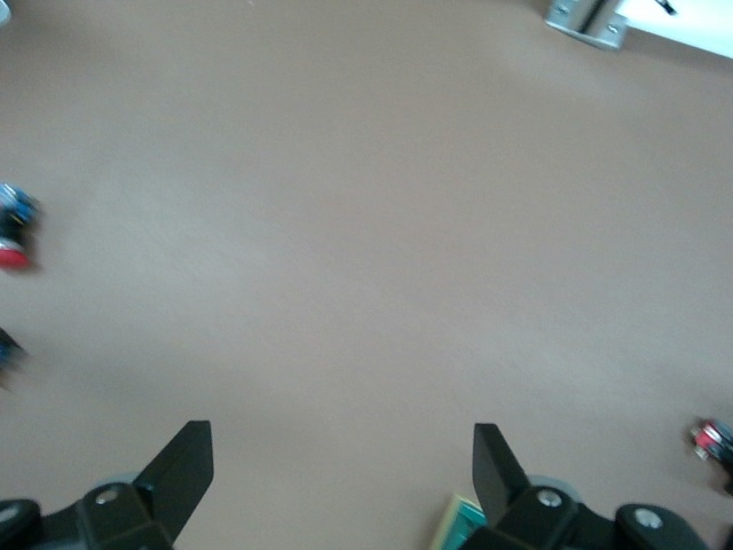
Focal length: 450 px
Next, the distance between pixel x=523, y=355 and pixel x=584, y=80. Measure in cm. About 30.1 cm.
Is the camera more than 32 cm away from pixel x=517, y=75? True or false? true
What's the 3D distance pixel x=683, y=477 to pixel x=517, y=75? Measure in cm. It comes to 41.9 cm.
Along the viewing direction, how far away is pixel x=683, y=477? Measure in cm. 38.8 cm or so.
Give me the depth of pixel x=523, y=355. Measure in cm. 41.2 cm or so.
